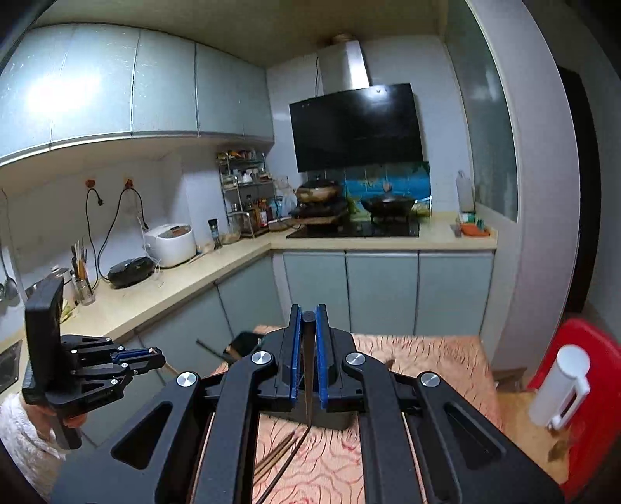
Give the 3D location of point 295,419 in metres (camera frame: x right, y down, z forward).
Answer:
(-0.023, 0.306, 0.365)

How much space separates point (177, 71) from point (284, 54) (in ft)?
2.883

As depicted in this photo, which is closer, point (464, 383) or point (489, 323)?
point (464, 383)

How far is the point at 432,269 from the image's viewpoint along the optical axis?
39.87 inches

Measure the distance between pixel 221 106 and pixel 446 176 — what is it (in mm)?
1480

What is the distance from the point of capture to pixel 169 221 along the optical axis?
137.3 centimetres

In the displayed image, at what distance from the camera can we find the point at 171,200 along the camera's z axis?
130.8cm

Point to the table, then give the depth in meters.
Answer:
[427,357], 0.477 meters

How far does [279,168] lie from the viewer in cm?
177.4

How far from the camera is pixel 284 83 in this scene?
150.8 cm

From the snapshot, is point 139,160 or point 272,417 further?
point 139,160

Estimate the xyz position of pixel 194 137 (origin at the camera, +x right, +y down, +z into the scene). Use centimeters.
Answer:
(-61.1, -62.8, 107.3)

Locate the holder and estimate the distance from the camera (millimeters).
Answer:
(248,341), 427 millimeters

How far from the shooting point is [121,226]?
3.557 ft

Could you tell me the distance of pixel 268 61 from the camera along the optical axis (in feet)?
4.588

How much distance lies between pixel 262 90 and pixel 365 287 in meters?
1.611

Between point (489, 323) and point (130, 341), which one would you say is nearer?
point (130, 341)

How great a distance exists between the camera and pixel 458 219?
4.122 ft

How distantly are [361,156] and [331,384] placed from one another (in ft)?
4.970
